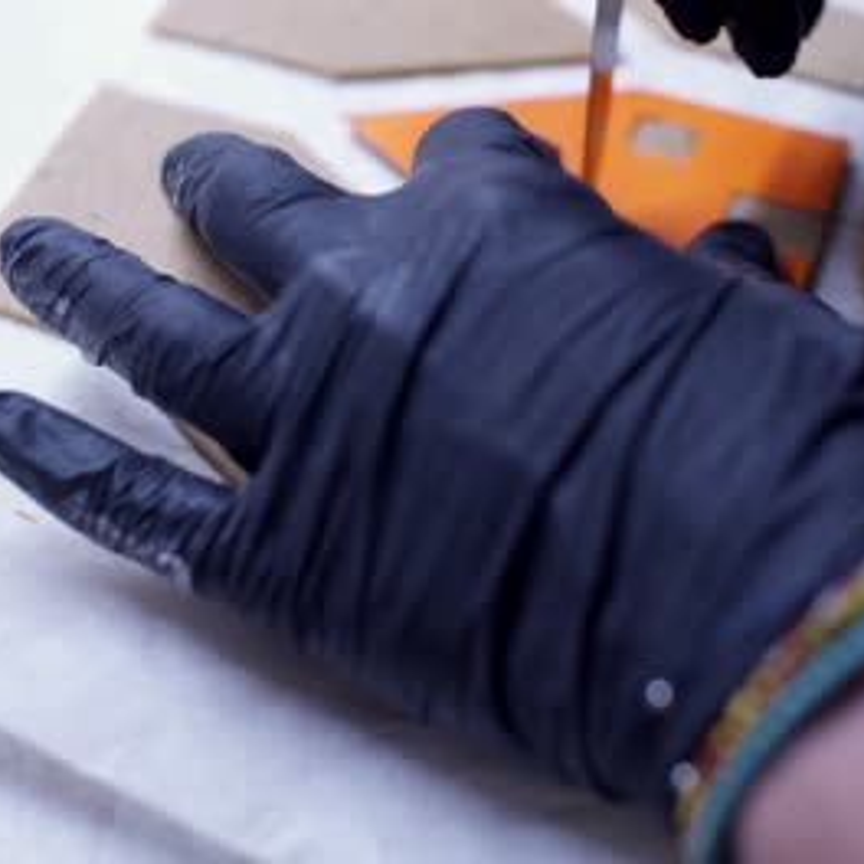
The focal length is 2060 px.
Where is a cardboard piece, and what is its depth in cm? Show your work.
Location: (675, 165)
Opposite edges: (355, 119), (839, 191)
Apparent span = sqrt((839 - 355)^2 + (191 - 119)^2) = 489 px
True span: about 10.6 cm
Distance from the camera = focal length * true span / apparent span = 2060 * 10.6 / 489 = 44.7 cm
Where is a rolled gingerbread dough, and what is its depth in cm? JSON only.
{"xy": [119, 207], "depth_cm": 42.3}
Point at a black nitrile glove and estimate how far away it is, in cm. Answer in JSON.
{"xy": [486, 436], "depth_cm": 32.7}
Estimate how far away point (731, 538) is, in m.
0.311
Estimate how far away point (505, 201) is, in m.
0.351
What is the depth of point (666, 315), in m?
0.335
